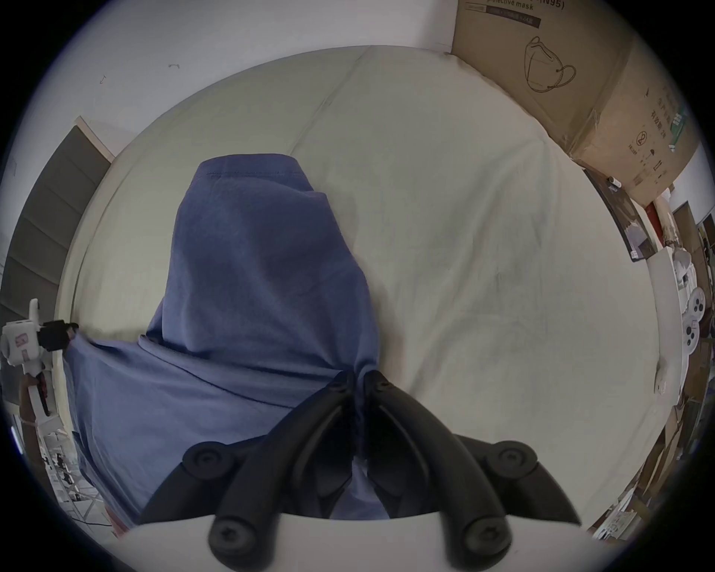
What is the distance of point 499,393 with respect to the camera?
0.099 meters

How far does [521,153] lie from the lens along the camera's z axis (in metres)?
0.160

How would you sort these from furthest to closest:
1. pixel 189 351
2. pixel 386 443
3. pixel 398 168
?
pixel 398 168 > pixel 189 351 > pixel 386 443

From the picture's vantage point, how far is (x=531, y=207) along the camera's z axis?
136 millimetres

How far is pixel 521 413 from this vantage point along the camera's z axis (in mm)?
92

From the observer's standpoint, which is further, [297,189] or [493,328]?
[297,189]

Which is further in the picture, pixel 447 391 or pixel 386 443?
pixel 447 391

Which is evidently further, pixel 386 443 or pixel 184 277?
pixel 184 277

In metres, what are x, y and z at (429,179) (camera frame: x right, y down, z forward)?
(0.056, -0.084, 0.146)

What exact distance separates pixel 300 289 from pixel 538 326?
0.519 ft

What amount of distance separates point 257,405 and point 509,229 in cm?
20.9

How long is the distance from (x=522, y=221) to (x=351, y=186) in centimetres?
14.0

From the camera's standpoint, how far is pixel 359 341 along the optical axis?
0.110 meters

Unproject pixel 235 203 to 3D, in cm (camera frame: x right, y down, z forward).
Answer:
(-7.7, -5.3, 11.4)

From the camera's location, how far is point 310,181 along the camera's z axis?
0.495 ft

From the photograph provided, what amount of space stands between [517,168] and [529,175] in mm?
16

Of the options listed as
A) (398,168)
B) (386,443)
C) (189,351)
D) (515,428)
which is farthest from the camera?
(398,168)

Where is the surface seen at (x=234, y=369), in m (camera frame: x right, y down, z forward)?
(-0.073, 0.050, 0.107)

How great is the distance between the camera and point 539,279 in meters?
0.118

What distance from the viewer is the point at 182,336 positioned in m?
0.110

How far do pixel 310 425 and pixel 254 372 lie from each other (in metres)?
0.063

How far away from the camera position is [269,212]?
118 mm

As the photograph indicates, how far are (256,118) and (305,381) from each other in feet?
1.007
